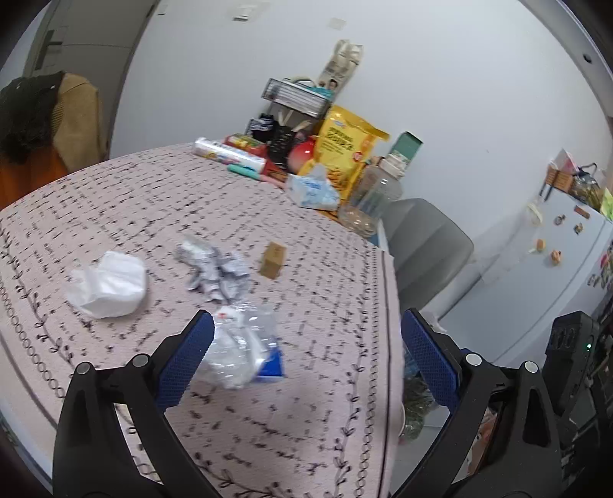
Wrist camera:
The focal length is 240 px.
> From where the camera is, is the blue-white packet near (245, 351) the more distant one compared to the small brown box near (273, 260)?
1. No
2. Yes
1
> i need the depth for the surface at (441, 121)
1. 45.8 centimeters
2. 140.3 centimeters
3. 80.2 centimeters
3
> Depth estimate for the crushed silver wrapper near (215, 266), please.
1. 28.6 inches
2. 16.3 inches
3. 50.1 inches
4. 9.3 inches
4
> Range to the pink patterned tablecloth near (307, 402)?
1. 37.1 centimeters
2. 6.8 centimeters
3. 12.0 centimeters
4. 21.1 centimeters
4
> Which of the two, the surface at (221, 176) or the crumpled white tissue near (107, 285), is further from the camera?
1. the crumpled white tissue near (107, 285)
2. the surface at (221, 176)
2
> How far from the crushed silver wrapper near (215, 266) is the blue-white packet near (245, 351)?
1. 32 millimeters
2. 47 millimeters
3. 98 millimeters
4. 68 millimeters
3
